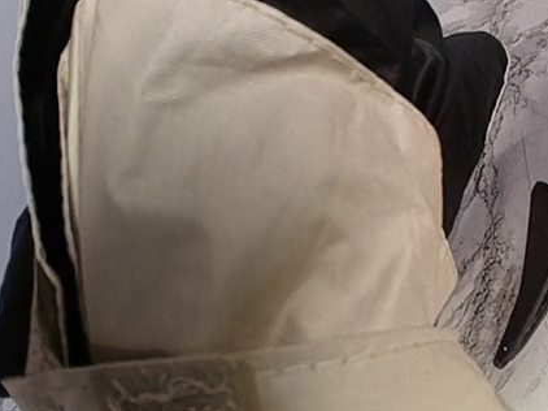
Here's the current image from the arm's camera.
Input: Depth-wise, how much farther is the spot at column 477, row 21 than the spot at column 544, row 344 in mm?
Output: approx. 189 mm
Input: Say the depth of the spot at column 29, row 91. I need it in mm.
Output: approx. 55 mm
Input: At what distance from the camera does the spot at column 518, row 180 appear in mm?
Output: approx. 348 mm
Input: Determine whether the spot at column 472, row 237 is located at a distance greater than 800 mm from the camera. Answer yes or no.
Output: no
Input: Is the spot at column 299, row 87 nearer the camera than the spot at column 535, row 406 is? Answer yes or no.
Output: yes
